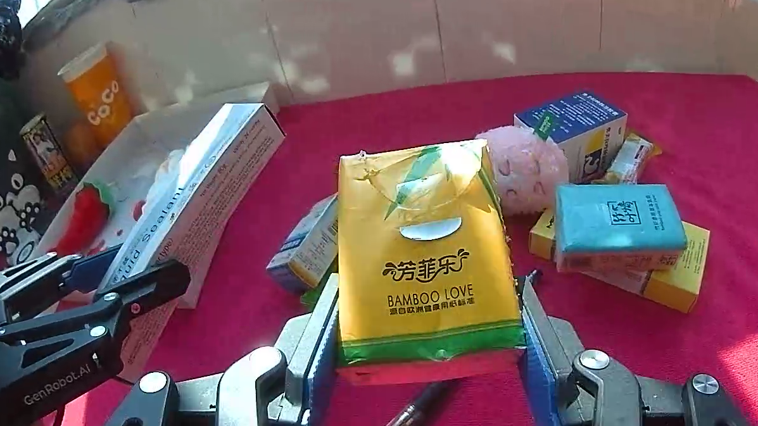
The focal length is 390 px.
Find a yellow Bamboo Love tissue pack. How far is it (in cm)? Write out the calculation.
Position in the image: (425, 247)
Edge pixels: (337, 274), (508, 253)
Span in the image = √((508 - 337)² + (274 - 253)²) = 172 px
Physical span ≈ 4.7 cm
Depth = focal length · physical span / span in the image = 390 · 4.7 / 172 = 10.7 cm
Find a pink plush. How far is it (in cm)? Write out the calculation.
Position in the image: (527, 172)
Edge pixels: (512, 125), (543, 209)
Span in the image = √((543 - 512)² + (209 - 125)²) = 90 px
Physical span ≈ 5.8 cm
Depth = focal length · physical span / span in the image = 390 · 5.8 / 90 = 25.1 cm
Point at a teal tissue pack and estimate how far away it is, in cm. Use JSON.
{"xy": [619, 222], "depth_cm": 19.4}
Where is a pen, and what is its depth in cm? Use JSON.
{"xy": [409, 419], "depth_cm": 17.4}
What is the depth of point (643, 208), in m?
0.197
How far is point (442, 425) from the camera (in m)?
0.174
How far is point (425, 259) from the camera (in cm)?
10.3
